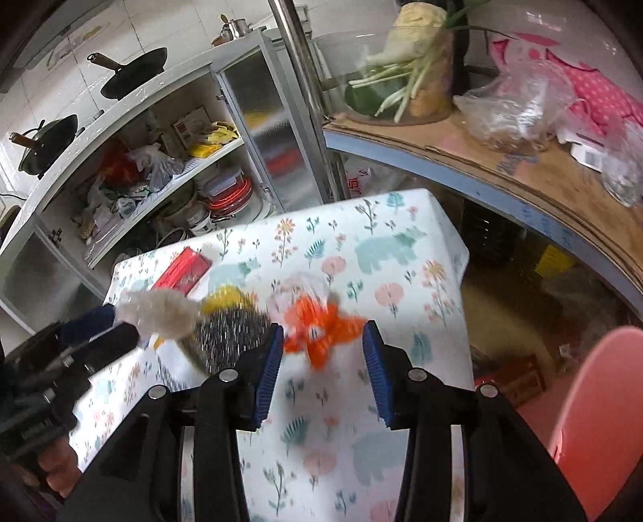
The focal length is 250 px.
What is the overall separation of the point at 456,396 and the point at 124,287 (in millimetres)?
451

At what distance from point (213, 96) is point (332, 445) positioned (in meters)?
1.03

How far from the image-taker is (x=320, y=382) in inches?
6.55

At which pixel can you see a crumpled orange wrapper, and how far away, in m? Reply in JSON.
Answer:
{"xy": [322, 329], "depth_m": 0.153}

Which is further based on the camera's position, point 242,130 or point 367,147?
point 242,130

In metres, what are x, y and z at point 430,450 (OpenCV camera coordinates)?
(0.027, 0.047, 0.045)

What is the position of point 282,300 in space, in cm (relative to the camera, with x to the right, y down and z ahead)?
(-2.7, 2.5, 16.8)

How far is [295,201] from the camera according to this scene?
89.4cm

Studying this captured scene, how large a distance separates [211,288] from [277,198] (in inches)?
27.81

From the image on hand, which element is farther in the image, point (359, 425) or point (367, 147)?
point (367, 147)

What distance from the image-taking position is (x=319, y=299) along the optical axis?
0.540ft

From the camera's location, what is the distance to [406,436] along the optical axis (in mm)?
124

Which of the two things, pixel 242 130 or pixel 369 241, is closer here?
pixel 369 241

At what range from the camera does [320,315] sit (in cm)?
15.8

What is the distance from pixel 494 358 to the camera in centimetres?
41.6

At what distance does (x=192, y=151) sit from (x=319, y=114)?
0.76 metres

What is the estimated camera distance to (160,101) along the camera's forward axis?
0.73 metres

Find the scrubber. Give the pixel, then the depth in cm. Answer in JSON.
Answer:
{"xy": [229, 333], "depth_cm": 15.0}

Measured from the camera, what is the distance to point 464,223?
545mm

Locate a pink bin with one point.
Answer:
[603, 422]
